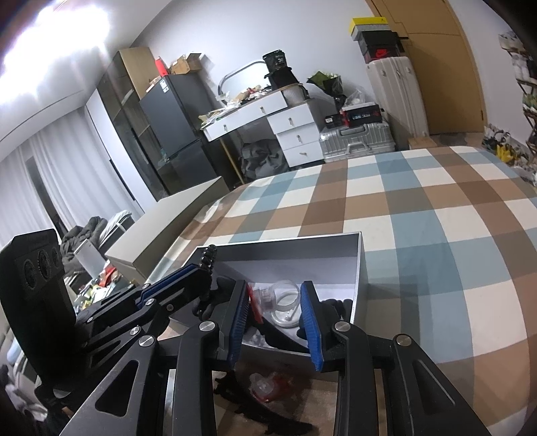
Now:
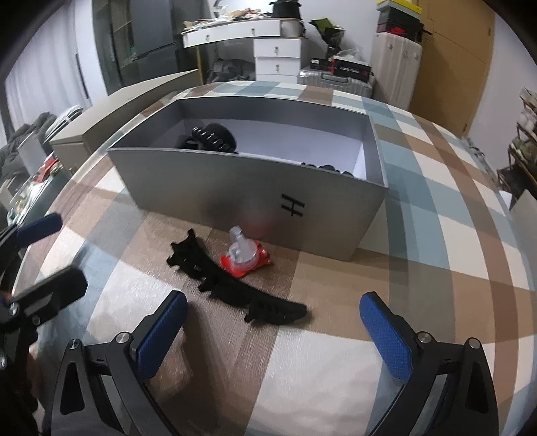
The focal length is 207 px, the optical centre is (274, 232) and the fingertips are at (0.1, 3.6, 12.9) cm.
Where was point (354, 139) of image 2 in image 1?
[351, 256]
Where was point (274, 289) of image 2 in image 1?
[291, 411]
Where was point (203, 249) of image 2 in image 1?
[239, 382]
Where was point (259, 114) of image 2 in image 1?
[272, 255]
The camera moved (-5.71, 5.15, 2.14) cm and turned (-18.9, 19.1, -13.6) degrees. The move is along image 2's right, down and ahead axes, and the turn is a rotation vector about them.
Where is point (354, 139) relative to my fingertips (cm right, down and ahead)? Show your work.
In image 1: (351, 256)
Lens distortion: too large to triangulate
Estimated depth ≈ 15.2 cm
Right of the camera ≈ 6.7 cm
Down from the camera ≈ -7.9 cm
Offset = (right, down, depth) − fingertips = (6.7, -7.9, 15.2) − (0.1, 3.6, 12.9) = (6.6, -11.5, 2.3) cm
Would closing now pinch that exact spot? no
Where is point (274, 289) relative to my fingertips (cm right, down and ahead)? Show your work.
In image 1: (291, 411)
Lens distortion: large, but it mostly cancels out here
Corrected for the turn = (291, 411) rotated by (18.9, -19.1, 13.6) degrees = (194, 313)
Disparity in x = 194 − 274 = -80 px
Pixels from centre = 194 − 274 = -80 px
Depth = (focal length × move right − pixels from centre × move ahead) / disparity = (207 × (-5.71) − (-80) × 2.14) / (-80) = (-1181.97 − (-171.2)) / (-80) = -1010.77 / (-80) = 12.6 cm
Right of the camera = (x − centre x) × depth / focal length = (274 − 274) × 12.6 / 207 = 0.0 cm
Down from the camera = (y − centre y) × depth / focal length = (289 − 232) × 12.6 / 207 = 3.5 cm
Offset = (right, down, depth) − fingertips = (0.0, 3.5, 12.6) − (0.1, 3.6, 12.9) = (-0.1, -0.1, -0.3) cm
Would closing now pinch that exact spot? yes
